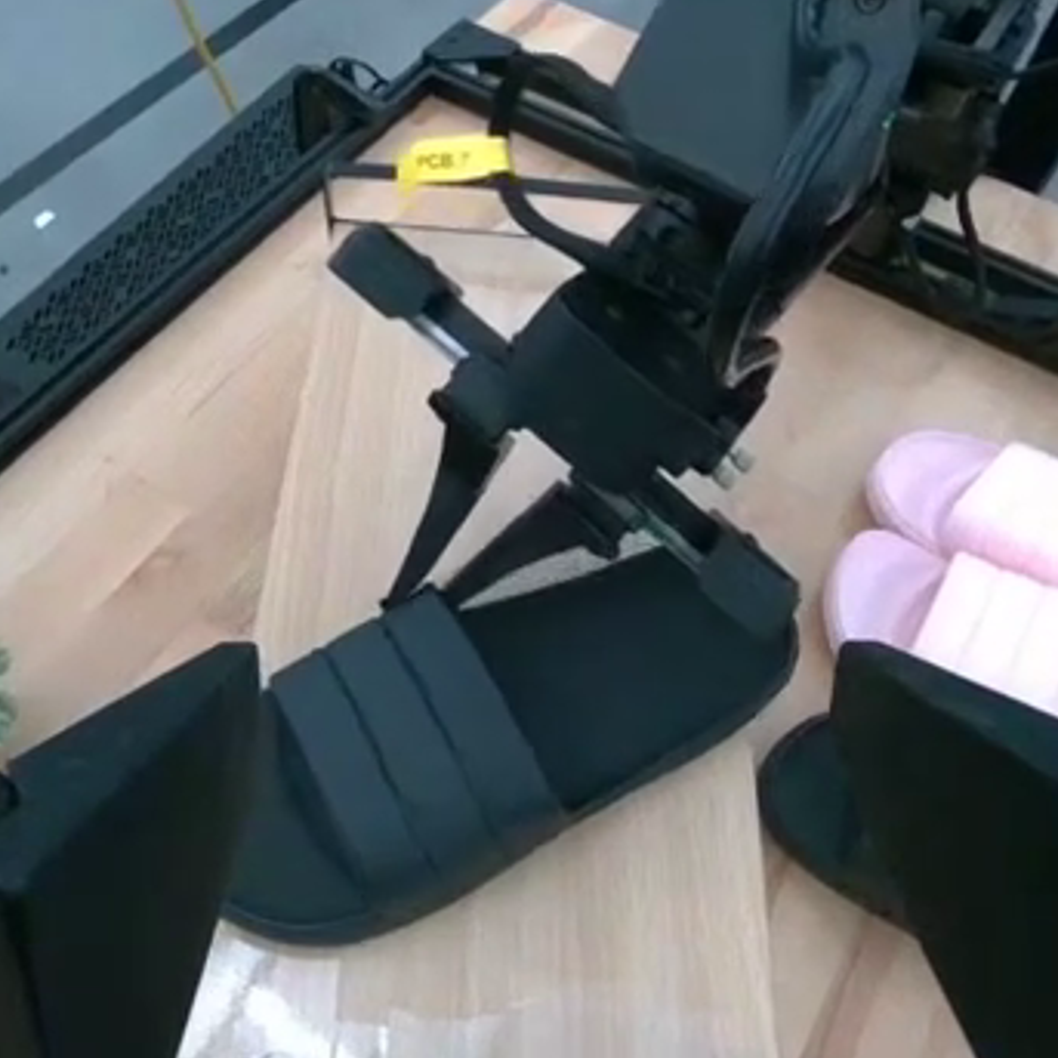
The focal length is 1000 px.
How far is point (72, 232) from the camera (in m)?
1.889
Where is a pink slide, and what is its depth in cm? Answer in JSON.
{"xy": [985, 498], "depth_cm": 56.7}
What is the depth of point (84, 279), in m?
1.023
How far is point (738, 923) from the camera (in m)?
0.346
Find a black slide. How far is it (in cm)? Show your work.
Location: (482, 717)
Endpoints: (415, 597), (550, 833)
Size in the image = √((550 − 415)² + (833 − 597)²) = 272 px
Physical size ≈ 8.8 cm
Distance = focal length × physical size / size in the image = 1000 × 8.8 / 272 = 32.4 cm
